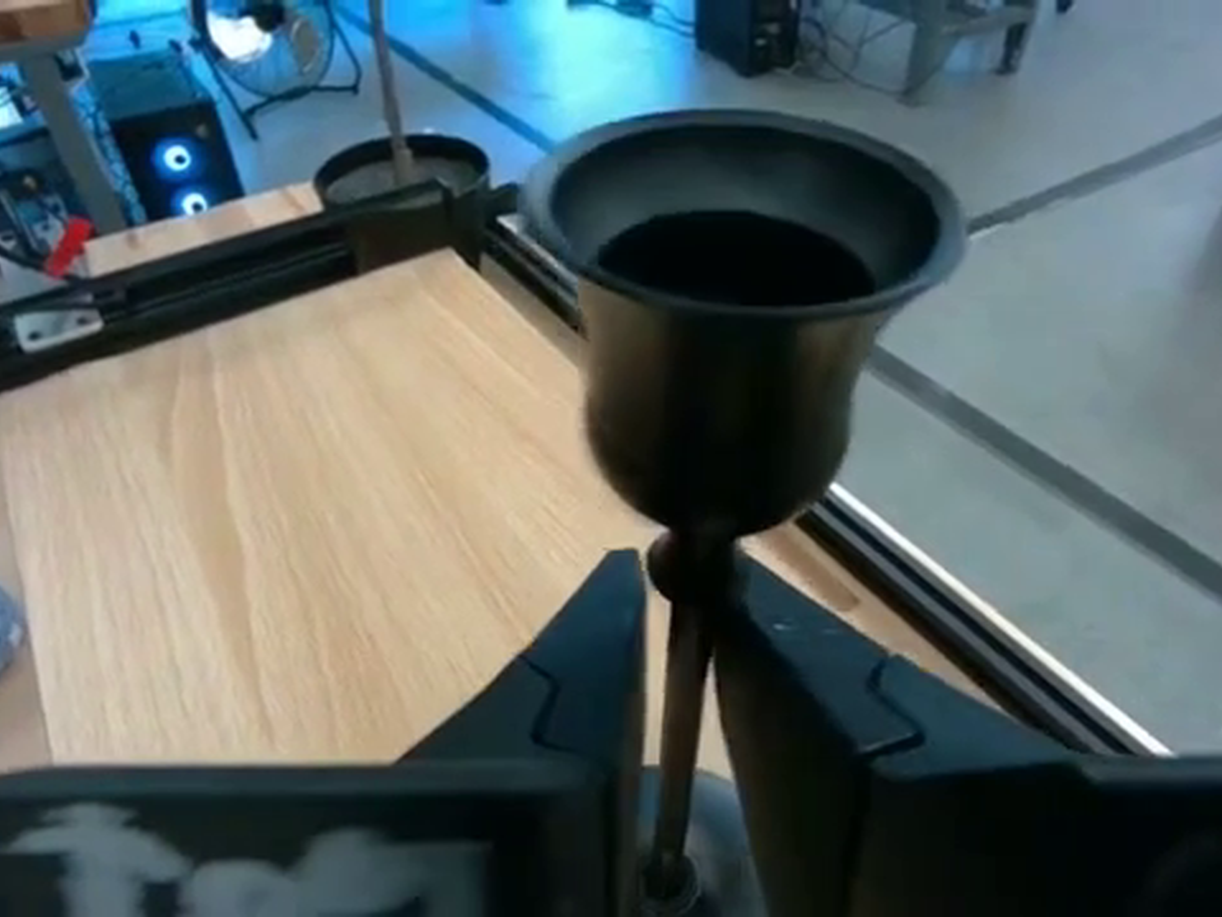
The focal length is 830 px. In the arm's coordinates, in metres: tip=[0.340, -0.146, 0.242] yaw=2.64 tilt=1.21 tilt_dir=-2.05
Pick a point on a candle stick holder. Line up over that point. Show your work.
Candle stick holder: pixel (734, 332)
Where the gripper would land: (690, 915)
Error right in the image ≈ 0.002 m
Error up in the image ≈ -0.014 m (measured parallel to the ground, though from here the point appears above the landing spot)
Image right, in the arm's axes = (cos(yaw), sin(yaw)) = (cos(2.64), sin(2.64)) = (-0.877, 0.481)
Image up, in the arm's axes = (-sin(yaw), cos(yaw)) = (-0.481, -0.877)
Move = error right · image right + error up · image up = 0.002 · (-0.877, 0.481) + (-0.014) · (-0.481, -0.877) = (0.005, 0.013) m
New position = tip + move = (0.340, -0.146) + (0.005, 0.013) = (0.345, -0.133) m
Length of the move = √(0.005² + 0.013²) = 0.014 m
Lined up already (within 0.02 m)? 0.014 < 0.02, so yes
